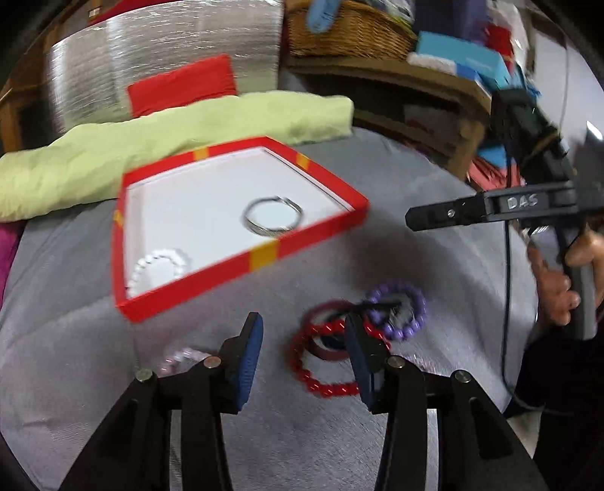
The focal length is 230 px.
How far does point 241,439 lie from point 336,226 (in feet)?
0.67

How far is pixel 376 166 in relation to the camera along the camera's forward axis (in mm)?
403

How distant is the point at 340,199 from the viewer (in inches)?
10.99

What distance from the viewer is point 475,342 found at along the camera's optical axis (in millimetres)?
161

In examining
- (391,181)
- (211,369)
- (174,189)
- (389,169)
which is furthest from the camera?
(389,169)

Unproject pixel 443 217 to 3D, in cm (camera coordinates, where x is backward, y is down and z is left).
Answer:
(-14.4, -3.0, -10.3)

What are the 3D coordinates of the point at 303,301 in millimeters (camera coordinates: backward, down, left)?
(-186, 34, -2)

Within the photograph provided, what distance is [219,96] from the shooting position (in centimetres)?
64.7

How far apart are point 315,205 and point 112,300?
0.829ft

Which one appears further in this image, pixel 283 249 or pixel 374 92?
pixel 374 92

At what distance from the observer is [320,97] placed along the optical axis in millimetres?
452

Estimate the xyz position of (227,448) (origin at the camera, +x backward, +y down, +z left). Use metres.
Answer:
(-0.104, 0.119, 0.046)

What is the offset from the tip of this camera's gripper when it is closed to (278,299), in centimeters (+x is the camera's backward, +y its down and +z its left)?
(-5.6, -0.2, 1.8)

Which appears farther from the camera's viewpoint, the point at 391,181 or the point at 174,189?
the point at 391,181

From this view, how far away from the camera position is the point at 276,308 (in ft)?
0.59

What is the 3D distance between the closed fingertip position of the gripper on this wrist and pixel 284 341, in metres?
0.04

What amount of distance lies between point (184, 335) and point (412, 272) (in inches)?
8.54

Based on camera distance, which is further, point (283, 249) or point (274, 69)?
point (274, 69)

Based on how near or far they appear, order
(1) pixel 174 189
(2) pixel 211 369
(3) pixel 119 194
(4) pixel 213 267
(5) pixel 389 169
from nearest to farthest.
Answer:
1. (2) pixel 211 369
2. (4) pixel 213 267
3. (3) pixel 119 194
4. (1) pixel 174 189
5. (5) pixel 389 169

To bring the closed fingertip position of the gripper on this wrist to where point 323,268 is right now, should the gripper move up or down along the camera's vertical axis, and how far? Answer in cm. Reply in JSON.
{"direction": "up", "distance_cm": 2.6}

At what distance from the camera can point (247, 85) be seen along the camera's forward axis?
74.9 cm

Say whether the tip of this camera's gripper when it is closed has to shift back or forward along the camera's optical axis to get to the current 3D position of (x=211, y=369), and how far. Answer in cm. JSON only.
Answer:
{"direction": "back", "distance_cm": 5.9}

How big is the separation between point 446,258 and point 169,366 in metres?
0.29

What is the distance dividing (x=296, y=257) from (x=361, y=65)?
67.5cm

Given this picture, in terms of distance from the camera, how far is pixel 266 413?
0.12m

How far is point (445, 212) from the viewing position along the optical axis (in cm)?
14.1

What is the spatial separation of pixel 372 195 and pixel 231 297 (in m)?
0.24
